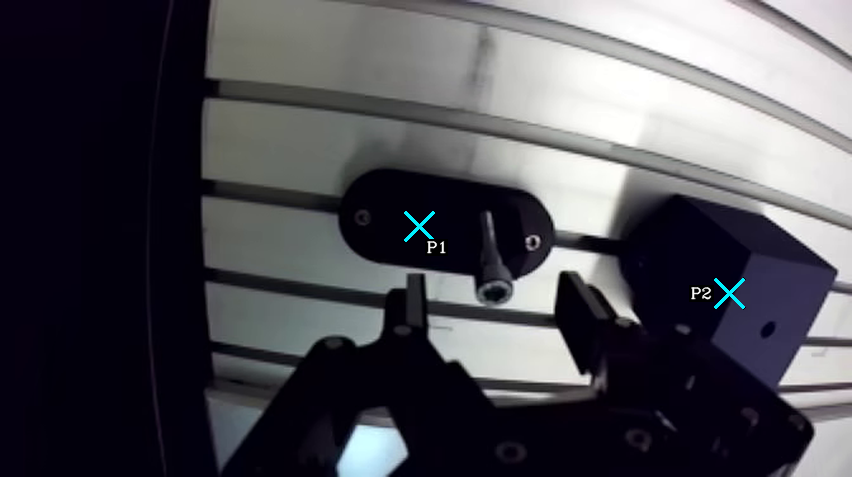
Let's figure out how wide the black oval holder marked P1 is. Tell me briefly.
Somewhere near 4.3 cm.

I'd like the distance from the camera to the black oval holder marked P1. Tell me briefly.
22.2 cm or so.

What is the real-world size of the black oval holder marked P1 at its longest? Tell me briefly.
Around 10.5 cm, longest side.

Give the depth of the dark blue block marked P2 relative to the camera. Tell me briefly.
It's about 17.9 cm away.

